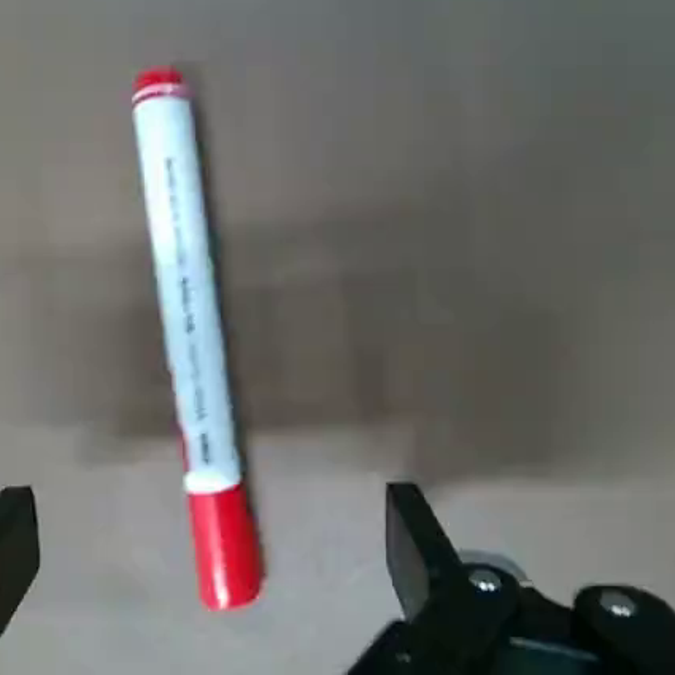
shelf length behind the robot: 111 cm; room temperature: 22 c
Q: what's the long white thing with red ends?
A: a marker pen
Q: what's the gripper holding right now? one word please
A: nothing
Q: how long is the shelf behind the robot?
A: the shelf behind the robot is 111 cm long.
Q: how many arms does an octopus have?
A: an octopus has eight arms.
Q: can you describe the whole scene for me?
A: a white and red marker is lying on a plain grayish-brown surface, left of center. black gripper parts show at the lower left and lower right edges, and soft shadows fall across the middle of the surface.
